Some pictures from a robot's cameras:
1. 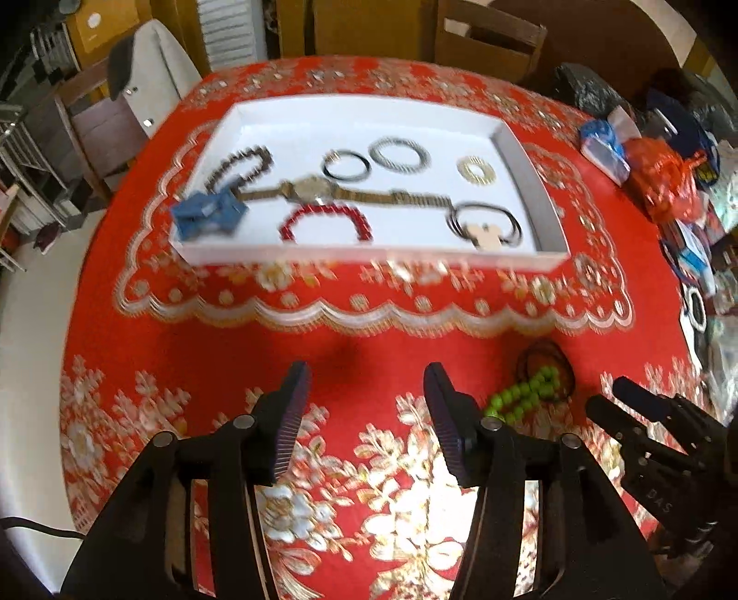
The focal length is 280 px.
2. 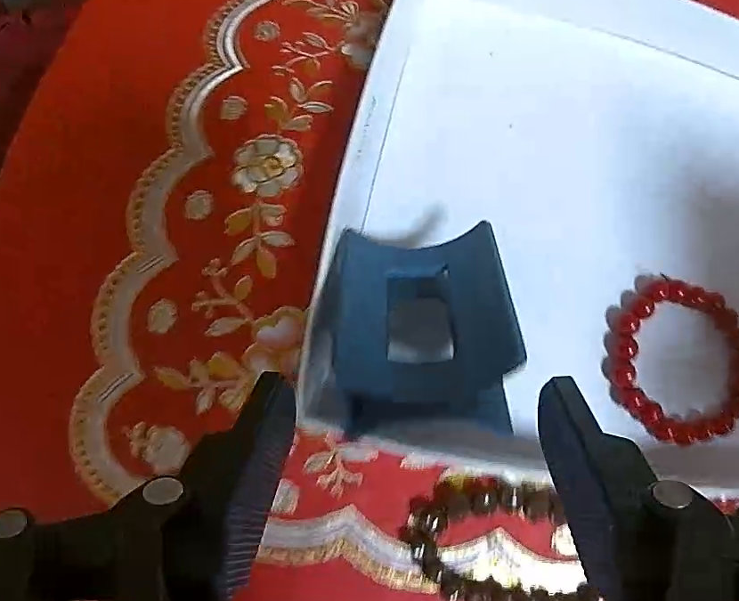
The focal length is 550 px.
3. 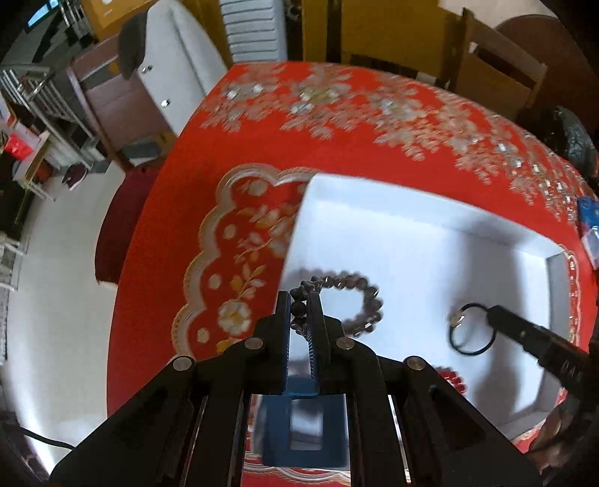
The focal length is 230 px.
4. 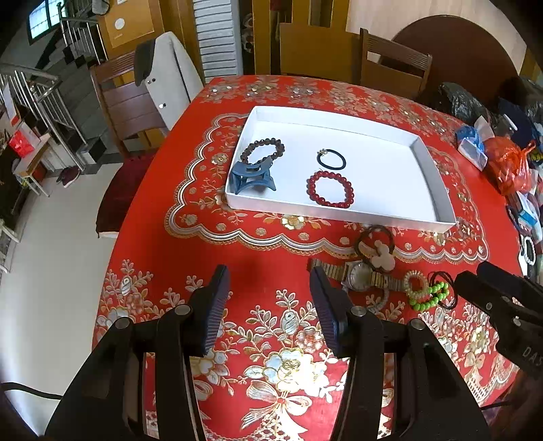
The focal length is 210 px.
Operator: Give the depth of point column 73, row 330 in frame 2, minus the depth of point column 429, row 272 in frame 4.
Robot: -1.1 in
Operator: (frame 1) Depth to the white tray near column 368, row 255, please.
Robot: around 8.2 in
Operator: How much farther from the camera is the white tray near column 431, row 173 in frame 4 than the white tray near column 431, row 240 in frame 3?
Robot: 4.2 in
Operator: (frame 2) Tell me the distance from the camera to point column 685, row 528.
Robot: around 2.6 in
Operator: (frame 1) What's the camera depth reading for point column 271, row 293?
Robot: around 8.1 in
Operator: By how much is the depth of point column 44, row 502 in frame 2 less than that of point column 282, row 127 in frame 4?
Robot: 7.1 in
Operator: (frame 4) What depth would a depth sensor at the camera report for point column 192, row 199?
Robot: around 10.9 in
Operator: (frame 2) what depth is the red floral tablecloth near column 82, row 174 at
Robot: around 8.1 in
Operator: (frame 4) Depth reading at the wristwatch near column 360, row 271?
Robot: around 8.2 in
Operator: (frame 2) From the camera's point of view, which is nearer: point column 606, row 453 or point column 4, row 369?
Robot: point column 606, row 453
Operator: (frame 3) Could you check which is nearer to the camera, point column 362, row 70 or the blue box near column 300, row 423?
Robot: the blue box near column 300, row 423
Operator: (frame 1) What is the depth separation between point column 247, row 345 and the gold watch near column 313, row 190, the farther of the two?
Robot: around 1.7 in
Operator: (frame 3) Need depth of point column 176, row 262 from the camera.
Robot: around 7.2 in
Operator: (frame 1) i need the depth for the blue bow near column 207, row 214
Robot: around 6.8 in
